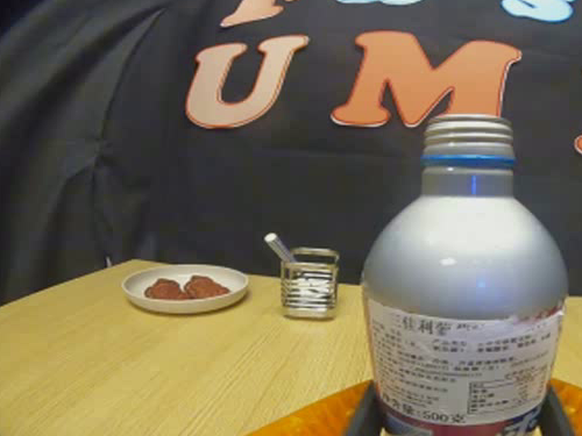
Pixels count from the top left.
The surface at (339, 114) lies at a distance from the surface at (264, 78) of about 22 cm.
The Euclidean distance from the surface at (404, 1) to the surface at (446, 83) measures 27 cm.
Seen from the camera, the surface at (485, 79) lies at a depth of 69 cm.
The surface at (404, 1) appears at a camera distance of 75 cm.
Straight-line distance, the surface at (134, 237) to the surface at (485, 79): 99 cm.
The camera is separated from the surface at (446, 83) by 73 cm.
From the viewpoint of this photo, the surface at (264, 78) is 87 cm away.
